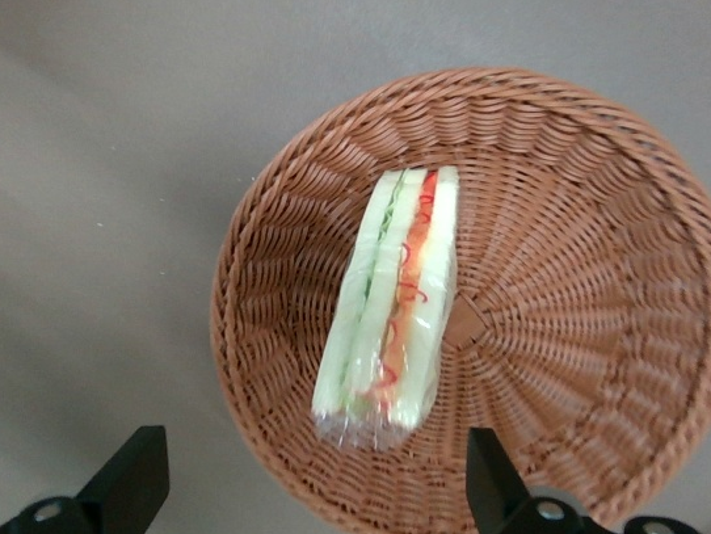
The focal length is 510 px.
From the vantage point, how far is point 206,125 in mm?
329

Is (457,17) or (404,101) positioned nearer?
(404,101)

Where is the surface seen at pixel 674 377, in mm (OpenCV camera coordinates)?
(186, 64, 293)

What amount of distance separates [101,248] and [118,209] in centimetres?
3.1

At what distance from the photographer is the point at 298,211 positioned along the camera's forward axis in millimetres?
307

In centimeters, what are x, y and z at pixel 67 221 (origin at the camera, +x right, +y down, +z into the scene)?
(-19.8, -3.2, 34.9)

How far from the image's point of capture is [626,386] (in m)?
0.32

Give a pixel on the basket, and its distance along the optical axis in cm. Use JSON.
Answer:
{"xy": [590, 291], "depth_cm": 31.5}

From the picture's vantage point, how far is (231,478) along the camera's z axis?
1.247ft

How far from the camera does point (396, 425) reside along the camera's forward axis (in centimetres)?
22.0

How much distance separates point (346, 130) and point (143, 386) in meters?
0.24

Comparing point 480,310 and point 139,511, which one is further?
point 480,310

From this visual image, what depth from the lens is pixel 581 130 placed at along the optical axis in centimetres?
26.6

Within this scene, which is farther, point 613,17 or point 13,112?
point 13,112

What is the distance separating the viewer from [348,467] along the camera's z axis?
338 mm

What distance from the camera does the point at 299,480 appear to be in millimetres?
317

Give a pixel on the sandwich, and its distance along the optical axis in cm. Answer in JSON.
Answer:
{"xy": [394, 299], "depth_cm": 24.4}

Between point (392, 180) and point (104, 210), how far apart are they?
199mm

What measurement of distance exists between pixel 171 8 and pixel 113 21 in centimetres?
3.9
